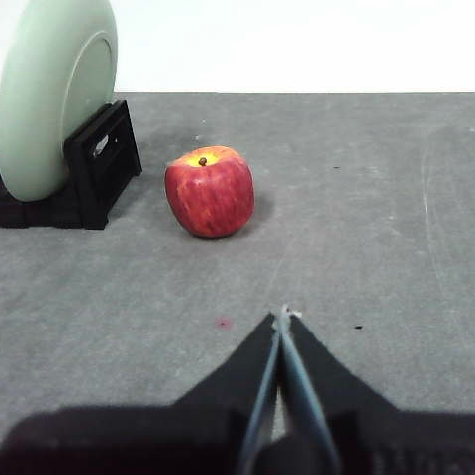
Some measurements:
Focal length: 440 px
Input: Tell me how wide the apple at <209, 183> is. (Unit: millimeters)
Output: Around 68 mm, I'd say.
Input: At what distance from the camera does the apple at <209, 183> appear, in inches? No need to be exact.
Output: I'd say 14 in.
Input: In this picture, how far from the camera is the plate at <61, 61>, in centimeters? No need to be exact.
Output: It's roughly 32 cm from the lens.
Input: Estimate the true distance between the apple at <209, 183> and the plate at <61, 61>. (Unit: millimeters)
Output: About 133 mm, straight-line.
